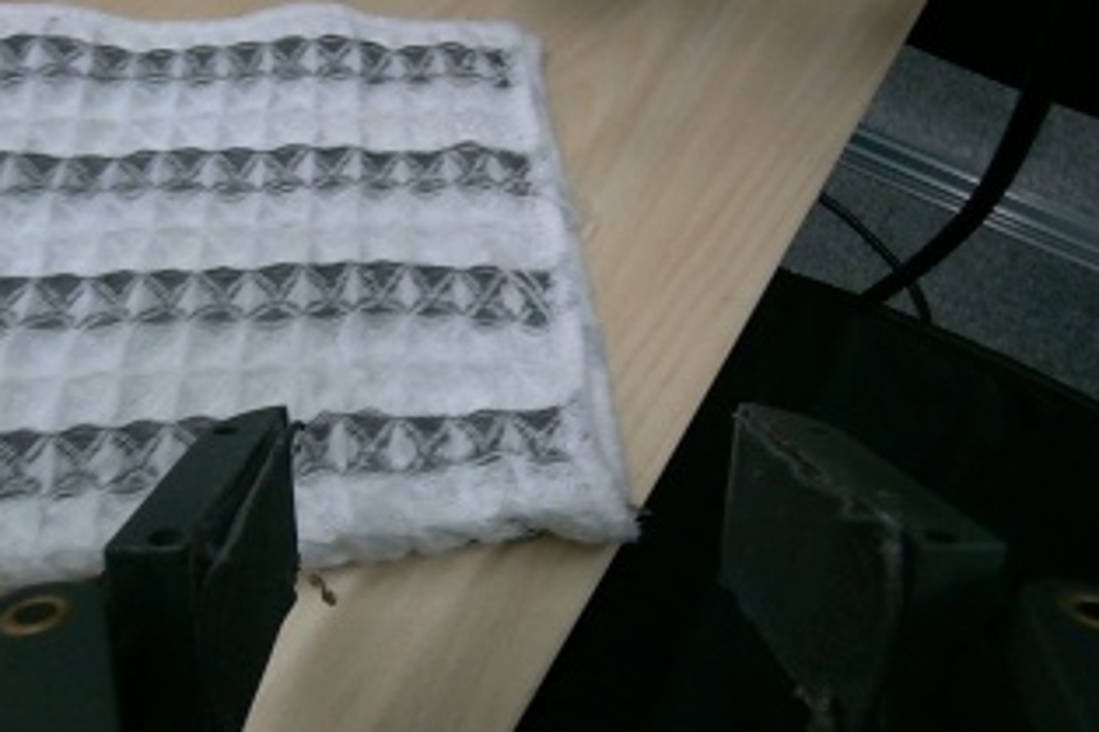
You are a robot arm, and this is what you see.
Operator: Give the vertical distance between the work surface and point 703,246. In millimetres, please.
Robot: 0
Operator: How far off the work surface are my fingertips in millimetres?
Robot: 21
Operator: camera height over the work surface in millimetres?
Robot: 123
